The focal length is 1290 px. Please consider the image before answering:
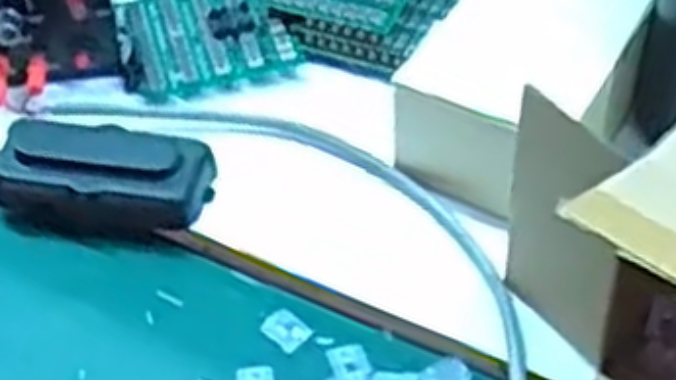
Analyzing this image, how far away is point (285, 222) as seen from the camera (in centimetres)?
63.0

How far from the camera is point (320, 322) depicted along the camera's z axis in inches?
23.59

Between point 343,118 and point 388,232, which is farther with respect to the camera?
point 343,118

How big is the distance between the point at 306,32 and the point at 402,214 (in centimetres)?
13.1

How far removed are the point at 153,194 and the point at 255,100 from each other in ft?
0.325

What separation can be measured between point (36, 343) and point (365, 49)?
9.21 inches

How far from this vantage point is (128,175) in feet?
2.032

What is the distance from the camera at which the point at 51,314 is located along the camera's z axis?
0.603 meters

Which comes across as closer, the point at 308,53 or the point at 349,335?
the point at 349,335

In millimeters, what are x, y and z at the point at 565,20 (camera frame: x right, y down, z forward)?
(110, -82, 625)

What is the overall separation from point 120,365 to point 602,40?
0.272 m

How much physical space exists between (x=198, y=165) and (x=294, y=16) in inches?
4.70

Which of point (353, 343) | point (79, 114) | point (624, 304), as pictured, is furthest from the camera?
point (79, 114)

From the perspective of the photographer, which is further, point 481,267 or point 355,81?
point 355,81

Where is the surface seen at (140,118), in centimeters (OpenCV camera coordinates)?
(-10.5, -3.8, 67.7)

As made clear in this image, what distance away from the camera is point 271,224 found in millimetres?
630

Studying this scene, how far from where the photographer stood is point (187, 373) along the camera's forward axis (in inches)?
22.55

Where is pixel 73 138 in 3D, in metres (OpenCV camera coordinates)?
(-0.133, -0.026, 0.643)

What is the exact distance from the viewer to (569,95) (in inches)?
23.42

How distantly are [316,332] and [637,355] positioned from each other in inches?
5.63

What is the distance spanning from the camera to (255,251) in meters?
0.624

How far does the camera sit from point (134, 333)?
0.591 m

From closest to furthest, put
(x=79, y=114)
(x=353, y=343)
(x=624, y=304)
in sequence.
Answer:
(x=624, y=304)
(x=353, y=343)
(x=79, y=114)
